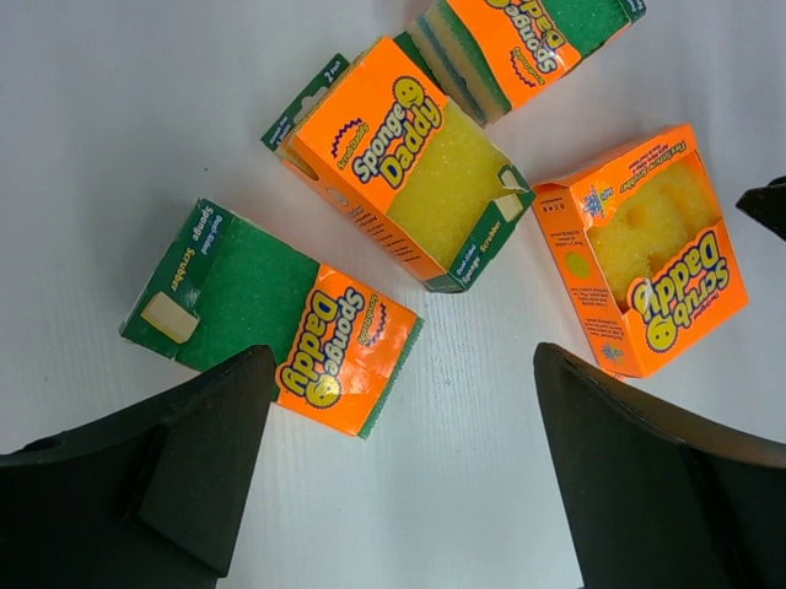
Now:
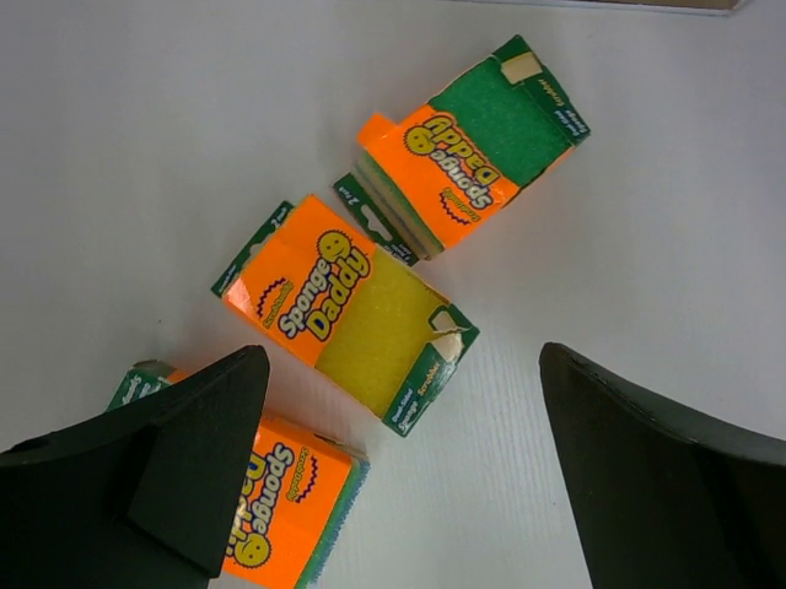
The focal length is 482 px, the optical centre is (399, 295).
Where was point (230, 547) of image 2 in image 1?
[302, 387]
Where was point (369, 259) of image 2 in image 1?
[440, 111]
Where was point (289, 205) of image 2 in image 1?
[343, 58]
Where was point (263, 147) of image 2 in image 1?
out of view
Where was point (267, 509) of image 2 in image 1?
[339, 351]
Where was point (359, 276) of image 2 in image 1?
[431, 126]
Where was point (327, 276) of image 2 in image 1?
[402, 122]
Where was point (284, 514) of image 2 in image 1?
[354, 357]
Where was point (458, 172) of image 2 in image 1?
[529, 32]
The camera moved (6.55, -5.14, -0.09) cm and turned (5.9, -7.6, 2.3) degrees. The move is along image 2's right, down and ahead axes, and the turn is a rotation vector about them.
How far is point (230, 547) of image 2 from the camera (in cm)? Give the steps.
In image 1: (302, 387)
Lens distortion: small
With the camera's turn undone = (302, 387) rotated by (-5.9, 7.6, -2.3) degrees = (370, 440)
Shift in x = 370 - 230 = 140 px
Pixels from centre = 370 - 399 = -29 px
Depth = (focal length * move right - pixels from centre * move ahead) / shift = (482 * 6.55 - (-29) * (-0.09)) / 140 = (3157.1 - 2.61) / 140 = 3154.49 / 140 = 22.5 cm
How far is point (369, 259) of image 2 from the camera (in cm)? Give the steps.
In image 1: (440, 111)
Lens distortion: small
With the camera's turn undone = (440, 111) rotated by (-5.9, 7.6, -2.3) degrees = (497, 160)
Shift in x = 497 - 369 = 128 px
Pixels from centre = 497 - 399 = 98 px
Depth = (focal length * move right - pixels from centre * move ahead) / shift = (482 * 6.55 - 98 * (-0.09)) / 128 = (3157.1 - (-8.82)) / 128 = 3165.92 / 128 = 24.7 cm
